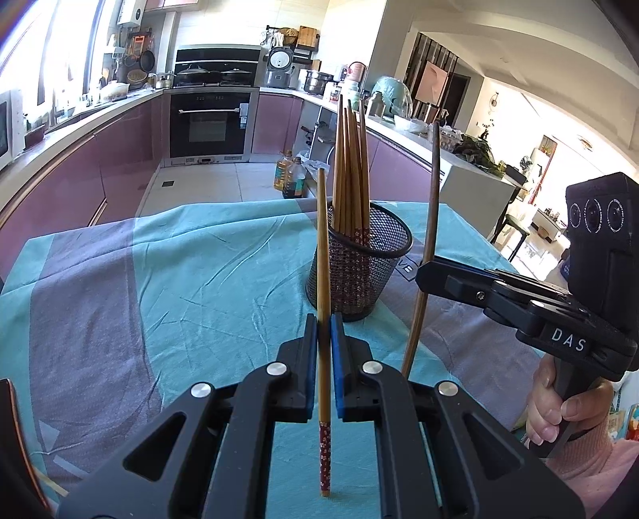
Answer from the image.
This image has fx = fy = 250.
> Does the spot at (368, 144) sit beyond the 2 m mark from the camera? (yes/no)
no
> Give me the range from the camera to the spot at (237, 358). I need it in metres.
0.186 m
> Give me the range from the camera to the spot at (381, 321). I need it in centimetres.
25.2 cm
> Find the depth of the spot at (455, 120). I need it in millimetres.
3620 mm
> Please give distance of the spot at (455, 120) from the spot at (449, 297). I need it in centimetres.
500.5 cm
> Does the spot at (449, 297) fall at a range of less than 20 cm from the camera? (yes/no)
yes
